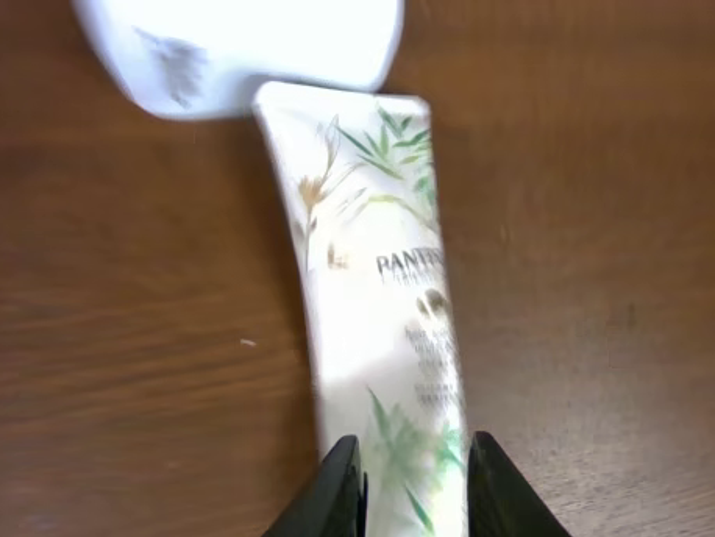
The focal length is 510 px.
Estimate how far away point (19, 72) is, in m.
0.18
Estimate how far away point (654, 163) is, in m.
0.25
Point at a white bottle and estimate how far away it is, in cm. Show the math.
Pixel: (191, 53)
Edges: (102, 59), (391, 59)
Span in the image = 391 - 102 = 289 px
True span: about 9.4 cm
Depth = focal length * true span / span in the image = 510 * 9.4 / 289 = 16.6 cm
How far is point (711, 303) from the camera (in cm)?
26.5
